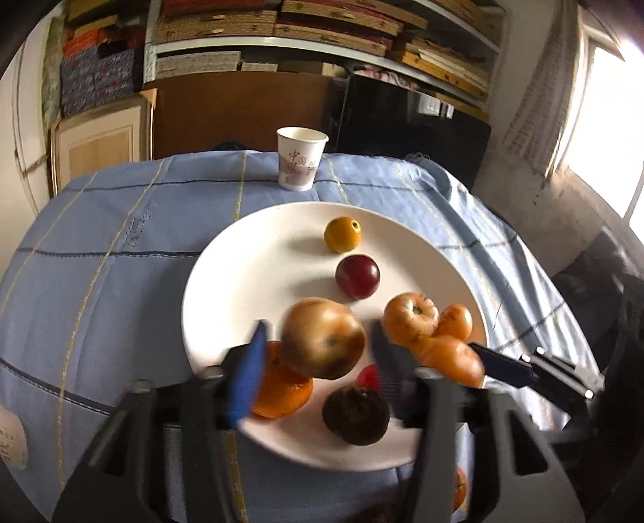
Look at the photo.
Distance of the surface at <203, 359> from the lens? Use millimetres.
131 mm.
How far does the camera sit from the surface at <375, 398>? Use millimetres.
121 mm.
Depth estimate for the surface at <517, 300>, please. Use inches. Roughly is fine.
10 in.
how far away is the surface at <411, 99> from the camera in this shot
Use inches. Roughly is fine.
37 in.
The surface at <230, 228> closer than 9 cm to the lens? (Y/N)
N.
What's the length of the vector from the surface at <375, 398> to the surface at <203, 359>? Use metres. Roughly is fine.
0.10 m.
